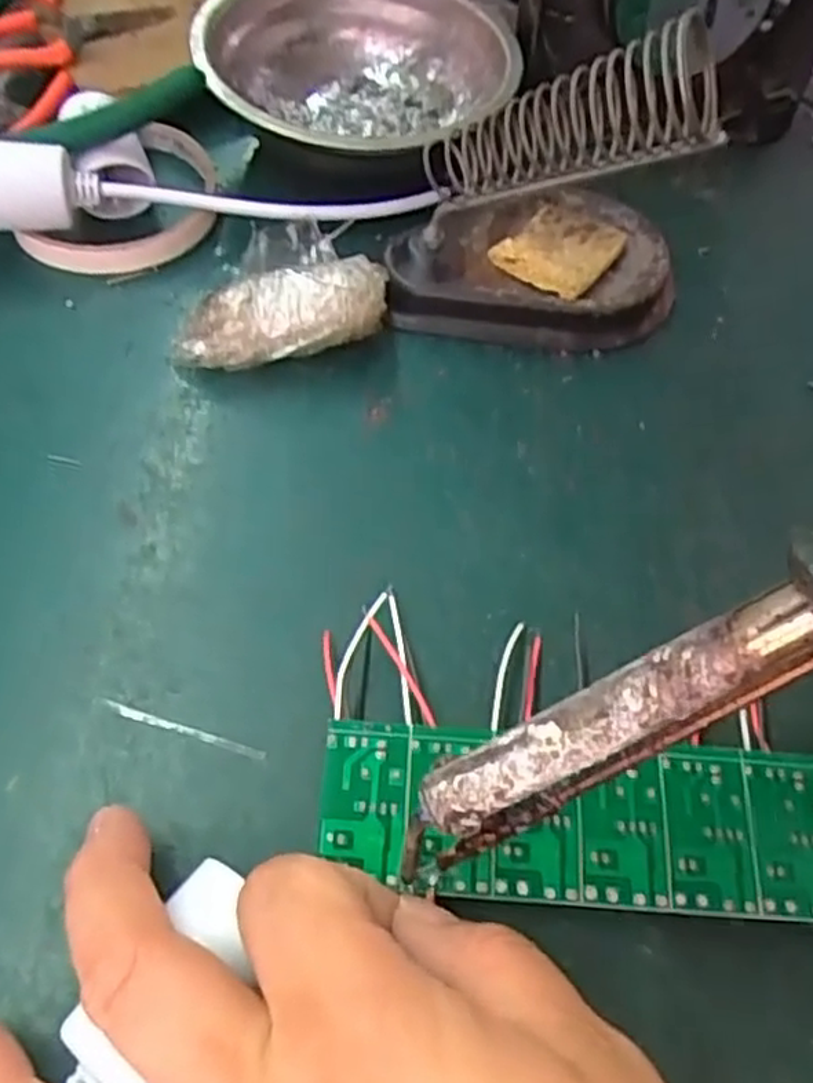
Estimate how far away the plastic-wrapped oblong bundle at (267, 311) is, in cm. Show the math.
Endpoints: (177, 337), (386, 293)
Real span ≈ 7.1 cm
Span in the image = √((386 - 177)² + (337 - 293)²) = 214 px
Focal length ≈ 860 px
Depth = focal length · real span / span in the image = 860 · 7.1 / 214 = 28.5 cm
